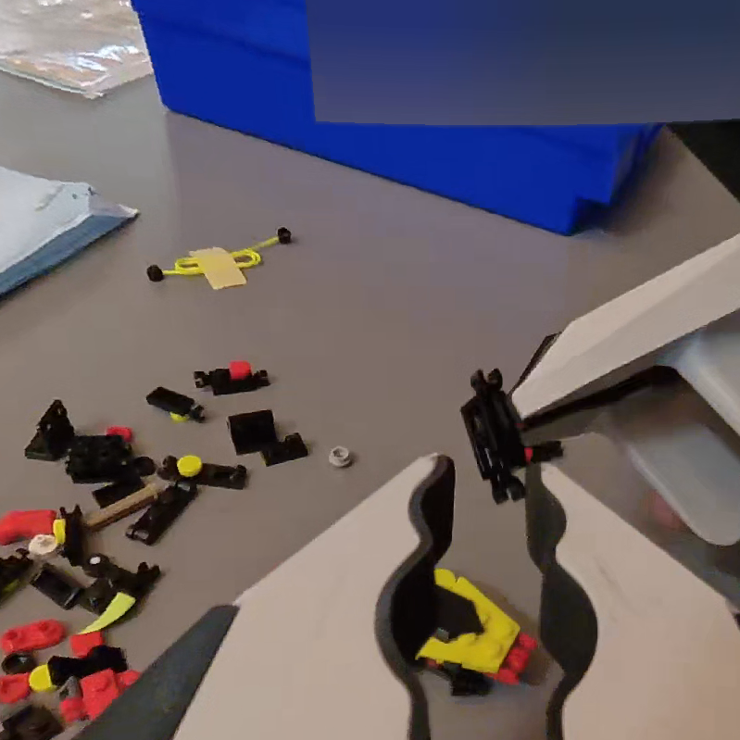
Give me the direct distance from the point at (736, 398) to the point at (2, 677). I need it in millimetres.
207 mm

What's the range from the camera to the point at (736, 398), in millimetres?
151 mm

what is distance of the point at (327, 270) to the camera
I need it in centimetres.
39.4 cm

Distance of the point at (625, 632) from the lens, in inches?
3.2 in

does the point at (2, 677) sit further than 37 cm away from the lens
no

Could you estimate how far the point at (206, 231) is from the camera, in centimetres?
41.7 cm

